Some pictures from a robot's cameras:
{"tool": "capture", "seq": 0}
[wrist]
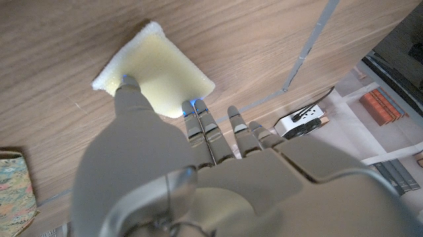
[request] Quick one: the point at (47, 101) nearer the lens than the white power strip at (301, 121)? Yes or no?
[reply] Yes
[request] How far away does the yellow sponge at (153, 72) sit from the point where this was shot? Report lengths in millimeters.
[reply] 133 mm
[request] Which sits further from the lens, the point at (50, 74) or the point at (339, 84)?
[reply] The point at (339, 84)
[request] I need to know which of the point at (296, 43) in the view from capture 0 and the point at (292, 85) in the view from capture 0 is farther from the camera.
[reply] The point at (292, 85) in the view from capture 0
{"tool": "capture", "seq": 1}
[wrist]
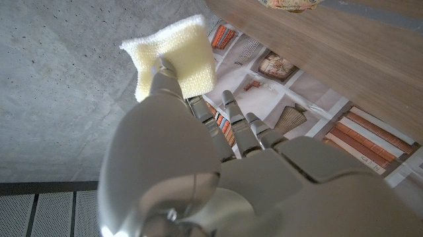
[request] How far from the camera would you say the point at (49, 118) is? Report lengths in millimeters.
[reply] 806 mm
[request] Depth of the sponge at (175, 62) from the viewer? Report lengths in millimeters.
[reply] 122 mm
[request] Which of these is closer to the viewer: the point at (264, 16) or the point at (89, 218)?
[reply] The point at (264, 16)
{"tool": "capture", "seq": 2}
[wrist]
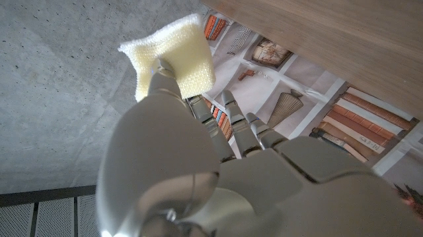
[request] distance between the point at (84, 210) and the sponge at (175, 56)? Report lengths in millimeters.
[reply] 1483 mm
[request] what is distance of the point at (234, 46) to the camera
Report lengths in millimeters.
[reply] 664 mm
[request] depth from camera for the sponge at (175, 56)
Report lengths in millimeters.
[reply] 119 mm
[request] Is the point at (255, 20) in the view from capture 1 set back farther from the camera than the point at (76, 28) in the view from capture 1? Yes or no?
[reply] No
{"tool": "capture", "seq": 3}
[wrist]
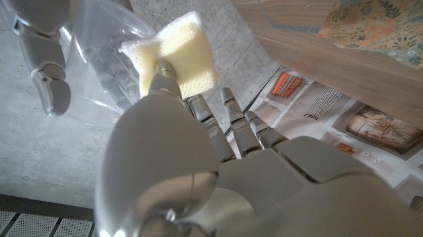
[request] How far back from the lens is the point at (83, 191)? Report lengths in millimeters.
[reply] 1005 mm
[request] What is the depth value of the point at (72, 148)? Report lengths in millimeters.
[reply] 829 mm
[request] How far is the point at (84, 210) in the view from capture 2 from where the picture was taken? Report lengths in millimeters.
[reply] 1099 mm
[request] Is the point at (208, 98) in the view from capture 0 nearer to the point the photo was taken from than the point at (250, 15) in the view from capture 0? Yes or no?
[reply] No
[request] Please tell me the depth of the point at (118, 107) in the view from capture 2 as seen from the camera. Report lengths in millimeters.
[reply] 943 mm
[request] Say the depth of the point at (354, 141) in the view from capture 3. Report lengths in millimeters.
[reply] 421 mm
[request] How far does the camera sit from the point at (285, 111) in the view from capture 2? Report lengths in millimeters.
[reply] 471 mm
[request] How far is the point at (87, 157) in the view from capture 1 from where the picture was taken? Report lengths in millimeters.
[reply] 1077 mm
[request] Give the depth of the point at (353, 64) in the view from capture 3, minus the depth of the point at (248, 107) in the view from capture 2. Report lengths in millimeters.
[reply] -210 mm
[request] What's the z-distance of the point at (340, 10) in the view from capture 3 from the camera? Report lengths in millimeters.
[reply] 160 mm
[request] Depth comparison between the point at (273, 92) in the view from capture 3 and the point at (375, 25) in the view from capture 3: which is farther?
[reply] The point at (273, 92) in the view from capture 3
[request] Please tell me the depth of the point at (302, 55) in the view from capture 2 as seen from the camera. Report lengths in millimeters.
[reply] 452 mm
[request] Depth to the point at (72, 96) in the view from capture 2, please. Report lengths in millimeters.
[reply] 779 mm
